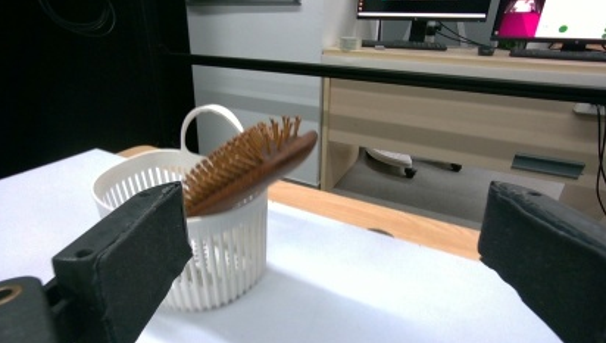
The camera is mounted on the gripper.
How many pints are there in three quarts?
There are six pints in three quarts.
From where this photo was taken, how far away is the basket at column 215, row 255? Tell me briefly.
It's 255 mm away.
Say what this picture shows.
A brown hairbrush rests in a white slotted basket on a table, with dark gripper fingers on either side of the view.
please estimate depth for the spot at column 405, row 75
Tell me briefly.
Roughly 981 mm from the viewpoint.
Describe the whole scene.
A white table with a wood-coloured edge holds a white slotted basket with a brown hairbrush sticking out of it, and black gripper fingers reach in from both sides. Behind the table, a black bar crosses the view. Further back is a desk with computer monitors on it, and the wheels of a chair can be seen below.
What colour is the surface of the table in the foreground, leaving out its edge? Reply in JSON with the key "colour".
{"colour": "white"}
